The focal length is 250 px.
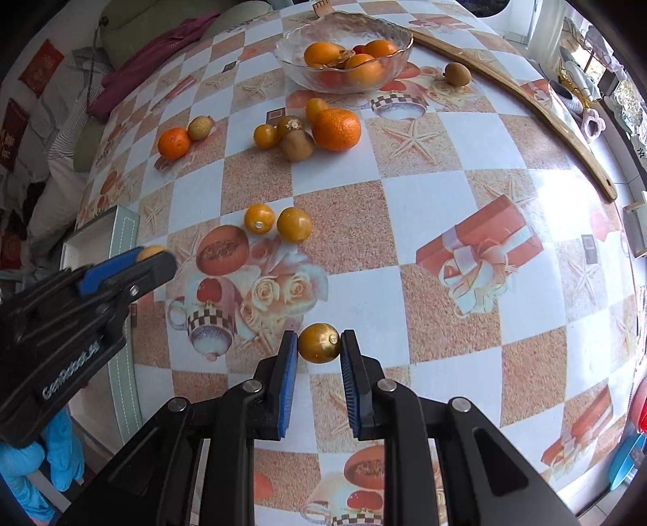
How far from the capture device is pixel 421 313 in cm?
14.6

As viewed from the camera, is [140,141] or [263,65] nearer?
[263,65]

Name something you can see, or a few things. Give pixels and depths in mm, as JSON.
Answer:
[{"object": "small golden-orange fruit", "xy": [319, 343], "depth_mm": 114}, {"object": "table", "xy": [424, 226], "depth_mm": 154}]

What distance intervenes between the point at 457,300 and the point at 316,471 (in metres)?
0.158

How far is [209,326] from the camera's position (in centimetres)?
18.3

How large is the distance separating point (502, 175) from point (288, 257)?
18.0 centimetres

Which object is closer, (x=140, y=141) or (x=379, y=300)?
(x=379, y=300)

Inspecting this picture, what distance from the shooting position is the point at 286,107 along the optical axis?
20.1 centimetres

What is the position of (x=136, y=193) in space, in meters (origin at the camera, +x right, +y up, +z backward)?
(-0.231, 0.105, -0.242)

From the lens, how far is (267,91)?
0.213 metres

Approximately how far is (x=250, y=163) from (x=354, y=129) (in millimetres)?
97

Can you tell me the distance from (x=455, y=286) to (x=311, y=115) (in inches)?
6.77

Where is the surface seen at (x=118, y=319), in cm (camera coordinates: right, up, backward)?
(-8.6, -1.9, -8.1)

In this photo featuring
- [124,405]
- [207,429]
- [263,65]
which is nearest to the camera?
[207,429]

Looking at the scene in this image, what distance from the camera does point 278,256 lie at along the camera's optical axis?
17.6 cm

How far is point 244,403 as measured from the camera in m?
0.066

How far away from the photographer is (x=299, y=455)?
14.8cm

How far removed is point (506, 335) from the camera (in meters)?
0.128
